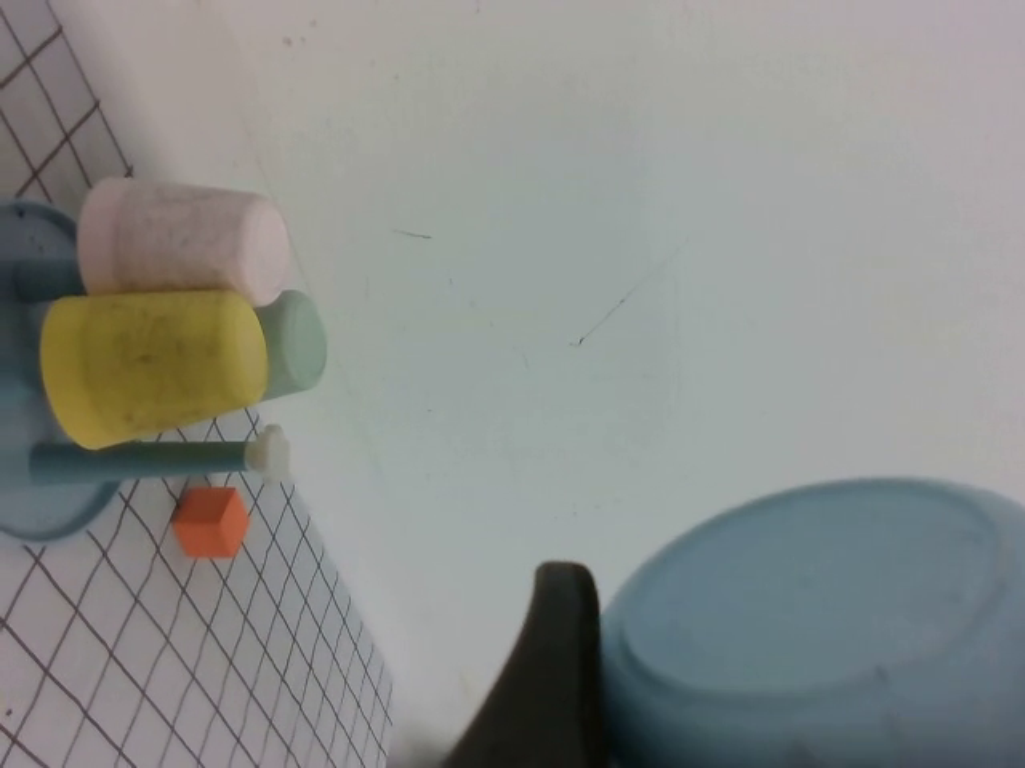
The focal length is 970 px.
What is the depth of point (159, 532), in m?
0.707
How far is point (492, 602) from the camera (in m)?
1.010
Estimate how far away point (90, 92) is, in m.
0.682
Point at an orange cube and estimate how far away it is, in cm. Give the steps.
Pixel: (212, 519)
Opposite edges: (172, 523), (247, 523)
Size in pixels = 247 - 172 = 75 px
Actual size ≈ 5.4 cm
Depth = focal length × actual size / size in pixels = 970 × 5.4 / 75 = 69.8 cm
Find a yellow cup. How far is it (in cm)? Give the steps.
Pixel: (136, 364)
Opposite edges: (149, 293), (159, 430)
Size in pixels = √((159 - 149)² + (430 - 293)²) = 137 px
Actual size ≈ 7.2 cm
Depth = focal length × actual size / size in pixels = 970 × 7.2 / 137 = 51.0 cm
